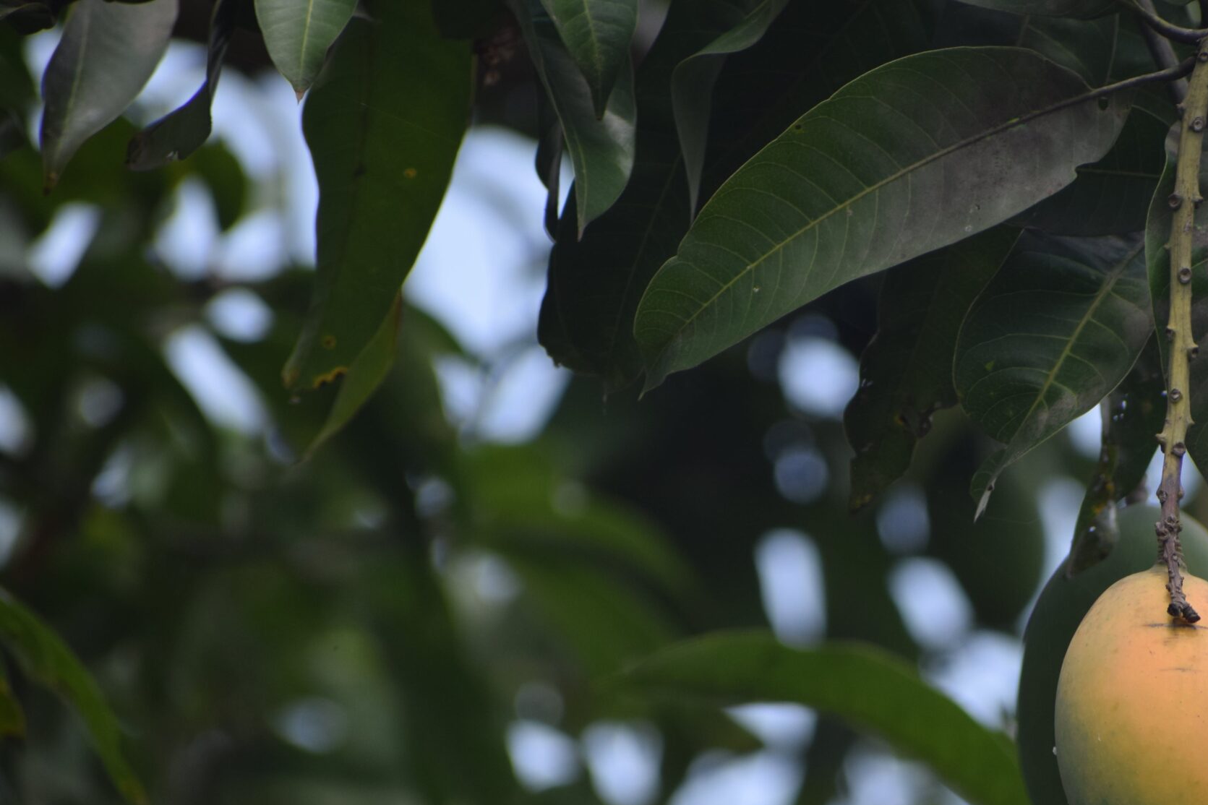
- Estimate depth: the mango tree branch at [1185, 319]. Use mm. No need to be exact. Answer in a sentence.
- The mango tree branch at [1185, 319] sits 795 millimetres from the camera.
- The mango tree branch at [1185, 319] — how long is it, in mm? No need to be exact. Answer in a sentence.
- The maximum extent of the mango tree branch at [1185, 319] is roughly 171 millimetres.
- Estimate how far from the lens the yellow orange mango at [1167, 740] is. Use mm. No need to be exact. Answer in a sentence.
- Relative to the camera, the yellow orange mango at [1167, 740] sits at a depth of 777 millimetres.
